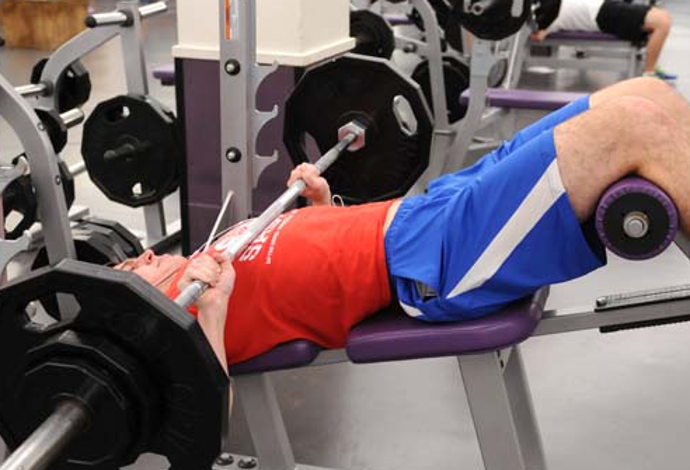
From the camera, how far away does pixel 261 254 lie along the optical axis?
5.60ft

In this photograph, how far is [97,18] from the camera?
8.56 ft

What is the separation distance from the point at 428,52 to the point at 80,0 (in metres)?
3.45

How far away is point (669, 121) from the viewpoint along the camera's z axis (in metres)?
1.55

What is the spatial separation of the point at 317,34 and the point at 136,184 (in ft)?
2.09

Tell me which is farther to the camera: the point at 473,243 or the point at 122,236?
the point at 122,236

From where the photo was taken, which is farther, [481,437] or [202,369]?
[481,437]

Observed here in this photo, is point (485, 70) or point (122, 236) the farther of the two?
point (485, 70)

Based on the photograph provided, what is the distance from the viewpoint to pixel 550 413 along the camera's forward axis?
2169 millimetres

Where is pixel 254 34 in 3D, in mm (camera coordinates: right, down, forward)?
(-174, -386, 1952)

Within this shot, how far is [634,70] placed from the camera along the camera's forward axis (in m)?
5.85

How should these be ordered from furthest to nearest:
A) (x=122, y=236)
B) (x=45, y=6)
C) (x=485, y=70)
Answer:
(x=45, y=6)
(x=485, y=70)
(x=122, y=236)

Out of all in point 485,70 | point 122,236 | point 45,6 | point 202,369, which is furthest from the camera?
point 45,6

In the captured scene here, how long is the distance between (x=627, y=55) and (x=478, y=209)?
4.81 metres

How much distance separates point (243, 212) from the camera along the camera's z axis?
2.08 m

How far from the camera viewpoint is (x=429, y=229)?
169 cm

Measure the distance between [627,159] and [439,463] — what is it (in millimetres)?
762

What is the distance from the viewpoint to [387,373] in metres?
2.38

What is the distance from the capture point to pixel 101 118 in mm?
2635

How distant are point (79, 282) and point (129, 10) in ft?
5.70

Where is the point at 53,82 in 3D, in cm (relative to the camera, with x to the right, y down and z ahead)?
(-78, -41, 273)

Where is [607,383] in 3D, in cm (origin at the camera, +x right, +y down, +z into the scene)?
(61, 34, 229)

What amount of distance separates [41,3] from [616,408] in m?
5.45
